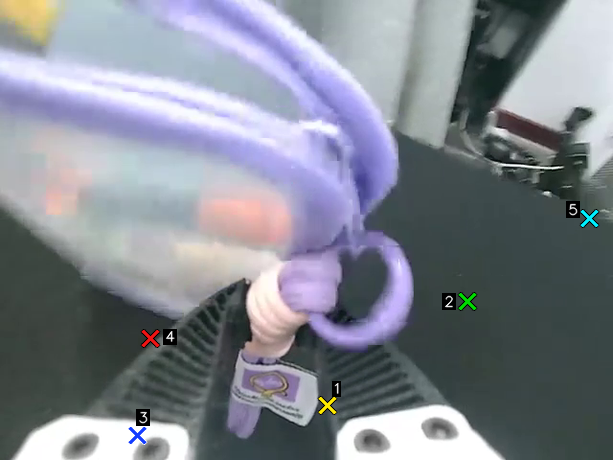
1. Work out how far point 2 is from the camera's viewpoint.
Its depth is about 11.4 in.
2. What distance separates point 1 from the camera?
Depth: 3.4 in.
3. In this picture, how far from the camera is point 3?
Estimated at 2.8 in.
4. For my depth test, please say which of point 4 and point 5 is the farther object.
Looks like point 5.
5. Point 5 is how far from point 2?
roughly 5.5 in
